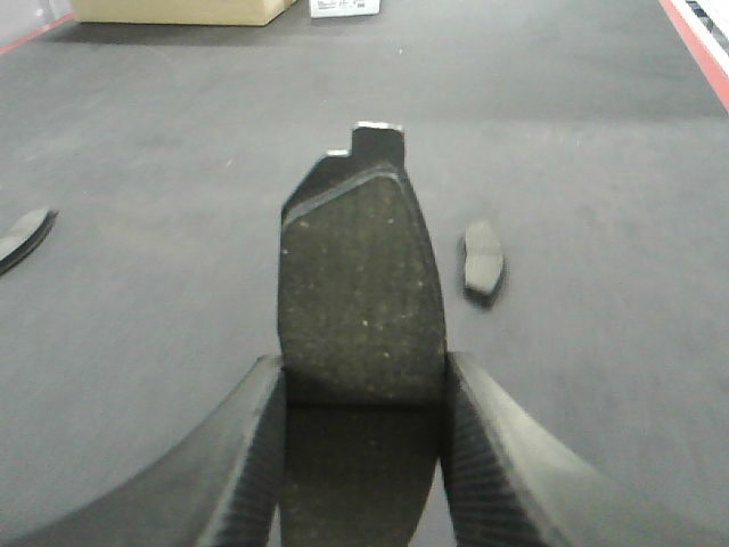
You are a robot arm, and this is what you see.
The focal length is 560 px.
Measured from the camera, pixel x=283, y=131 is 76.7 centimeters away.
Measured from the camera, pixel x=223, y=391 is 43.1 centimeters away.
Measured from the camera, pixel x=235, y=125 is 79.1 centimeters away.
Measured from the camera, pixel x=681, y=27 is 96.0 centimeters away.
